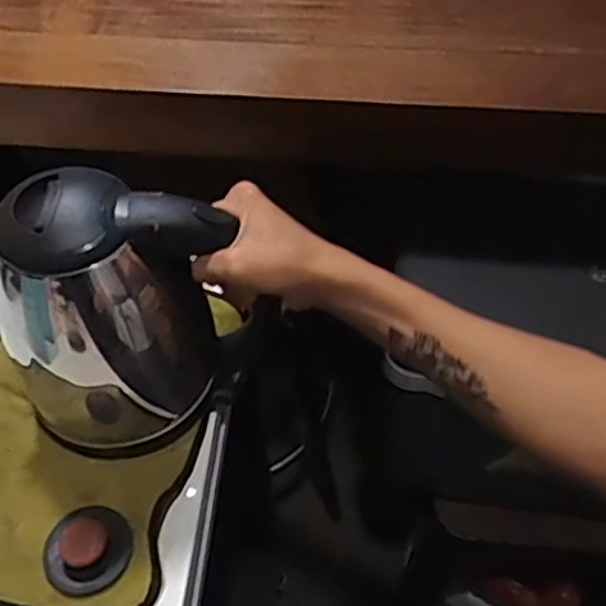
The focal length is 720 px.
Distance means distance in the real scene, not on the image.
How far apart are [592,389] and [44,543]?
0.400m

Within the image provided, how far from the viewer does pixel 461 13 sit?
0.633 m

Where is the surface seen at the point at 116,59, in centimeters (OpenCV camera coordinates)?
(-16.2, -21.2, 62.3)

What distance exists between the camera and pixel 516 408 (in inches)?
17.15

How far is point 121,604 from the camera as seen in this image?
1.685 ft

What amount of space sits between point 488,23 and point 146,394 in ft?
1.423

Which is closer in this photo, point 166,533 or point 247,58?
point 166,533

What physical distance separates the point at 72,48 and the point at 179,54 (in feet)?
0.318

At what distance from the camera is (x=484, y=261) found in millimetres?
811

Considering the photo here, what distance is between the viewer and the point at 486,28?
2.039ft

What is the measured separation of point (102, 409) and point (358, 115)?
31.5 cm

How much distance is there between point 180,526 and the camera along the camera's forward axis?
55.7 cm

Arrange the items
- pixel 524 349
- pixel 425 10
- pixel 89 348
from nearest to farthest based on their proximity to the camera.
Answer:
pixel 524 349, pixel 89 348, pixel 425 10

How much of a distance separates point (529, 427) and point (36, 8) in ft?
1.868

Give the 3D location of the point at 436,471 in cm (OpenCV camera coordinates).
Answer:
(24.5, 30.7, 131.6)

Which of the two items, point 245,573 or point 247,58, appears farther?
point 245,573

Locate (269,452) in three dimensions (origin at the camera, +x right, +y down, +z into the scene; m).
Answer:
(-0.060, 0.272, 1.330)

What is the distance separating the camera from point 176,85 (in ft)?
1.972

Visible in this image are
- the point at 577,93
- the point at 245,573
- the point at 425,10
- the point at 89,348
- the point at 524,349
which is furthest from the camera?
the point at 245,573

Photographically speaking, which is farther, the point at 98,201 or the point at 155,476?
the point at 155,476

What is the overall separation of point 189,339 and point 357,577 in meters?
0.898

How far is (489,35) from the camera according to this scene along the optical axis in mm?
618

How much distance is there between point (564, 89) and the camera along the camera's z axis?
57.5 cm
